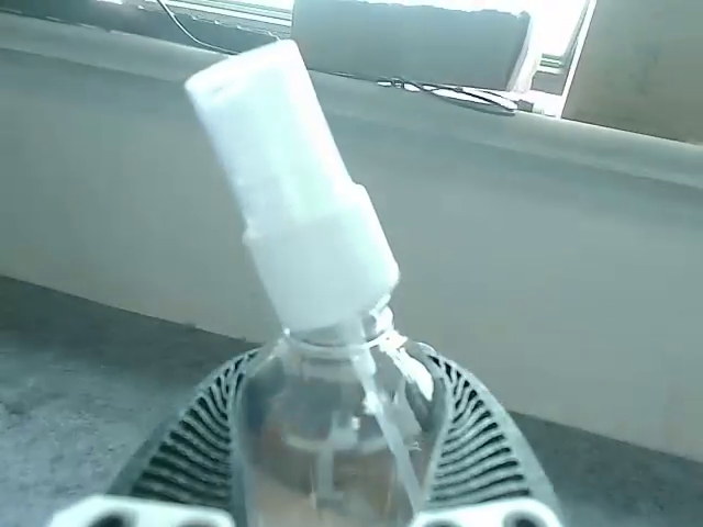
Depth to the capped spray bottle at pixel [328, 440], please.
9.8 cm.
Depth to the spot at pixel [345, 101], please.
40.5 cm.
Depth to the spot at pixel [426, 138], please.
42.8 cm.
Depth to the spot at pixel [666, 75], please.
41.3 cm.
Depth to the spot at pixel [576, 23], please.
44.2 cm.
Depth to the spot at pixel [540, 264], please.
43.7 cm.
